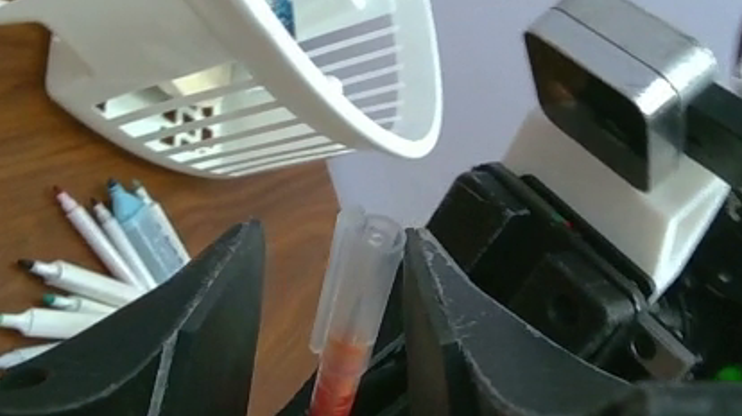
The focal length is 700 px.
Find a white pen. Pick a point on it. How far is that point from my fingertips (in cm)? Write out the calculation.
Where the fingertips would meet: at (331, 243), depth ~ 14.8 cm
White pen: at (77, 216), depth ~ 38.2 cm
Ahead = object depth - fingertip depth = 38.2 - 14.8 = 23.4 cm
Right of the fingertips ~ -15.2 cm
Down from the fingertips ~ 2.4 cm
Straight-line distance = sqrt(ahead**2 + right**2 + down**2) = sqrt(23.4**2 + (-15.2)**2 + 2.4**2) = 28.0 cm
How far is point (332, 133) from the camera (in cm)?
39.6
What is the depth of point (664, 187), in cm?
17.9
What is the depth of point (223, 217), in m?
0.522
